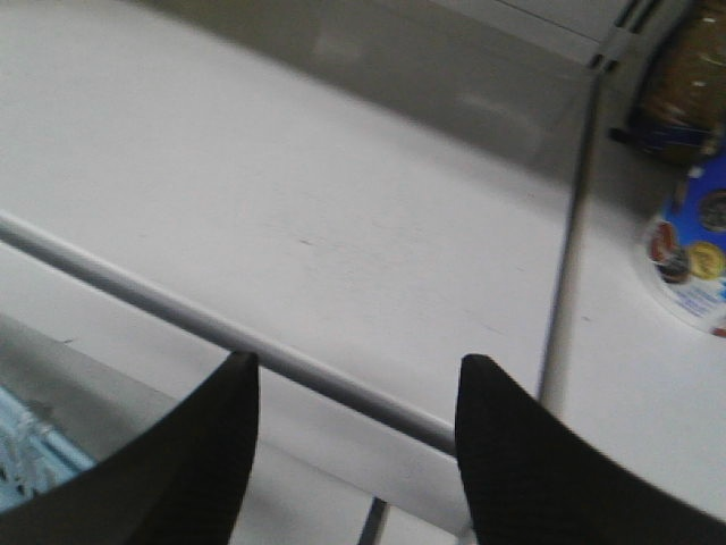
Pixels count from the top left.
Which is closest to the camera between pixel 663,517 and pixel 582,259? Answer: It's pixel 663,517.
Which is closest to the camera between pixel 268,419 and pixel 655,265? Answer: It's pixel 268,419.
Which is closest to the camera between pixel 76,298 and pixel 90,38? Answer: It's pixel 76,298.
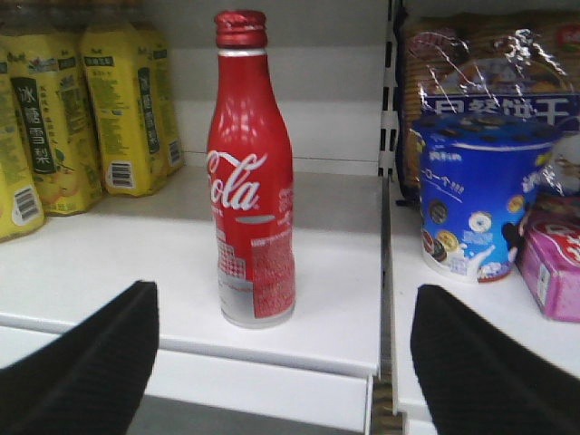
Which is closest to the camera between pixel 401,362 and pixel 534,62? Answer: It's pixel 401,362.
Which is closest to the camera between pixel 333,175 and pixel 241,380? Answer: It's pixel 241,380.
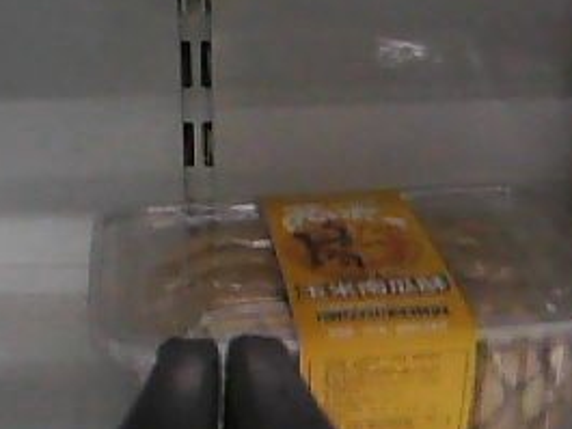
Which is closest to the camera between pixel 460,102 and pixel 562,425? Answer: It's pixel 562,425.
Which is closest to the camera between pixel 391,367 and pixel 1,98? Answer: It's pixel 391,367.
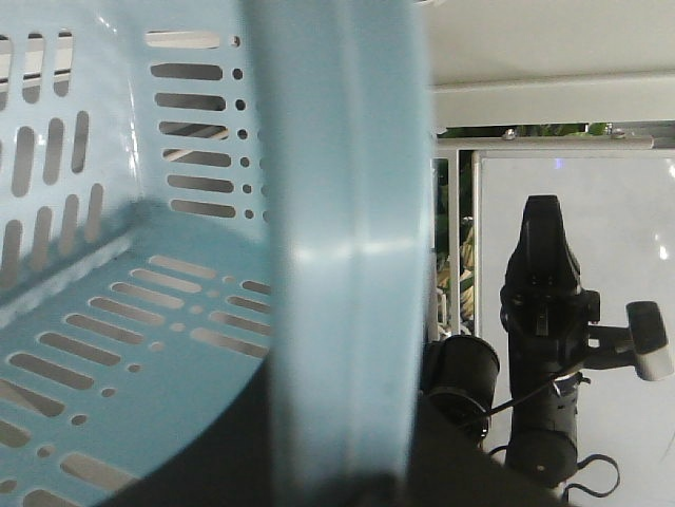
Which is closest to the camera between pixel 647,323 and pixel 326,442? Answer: It's pixel 326,442.
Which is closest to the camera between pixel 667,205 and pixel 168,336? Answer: It's pixel 168,336.
